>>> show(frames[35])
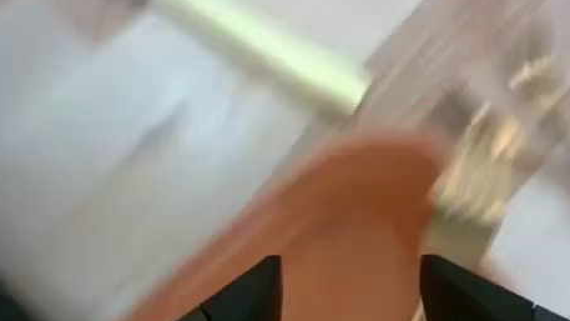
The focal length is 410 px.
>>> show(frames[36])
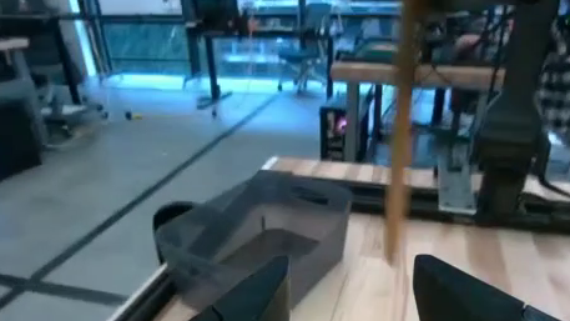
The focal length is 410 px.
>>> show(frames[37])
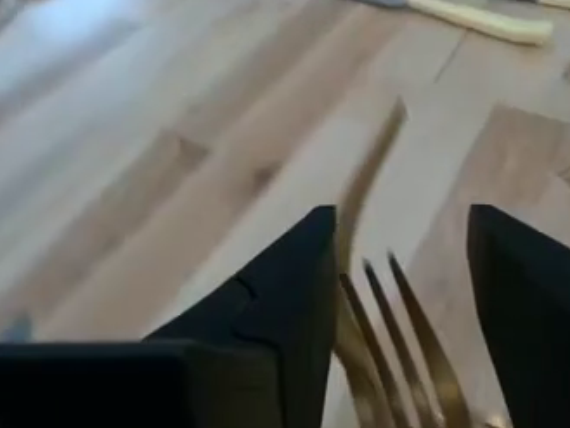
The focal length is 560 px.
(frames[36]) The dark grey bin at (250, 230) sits 0.446 meters from the gripper's fingertips.
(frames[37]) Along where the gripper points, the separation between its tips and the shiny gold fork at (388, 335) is 0.105 meters.
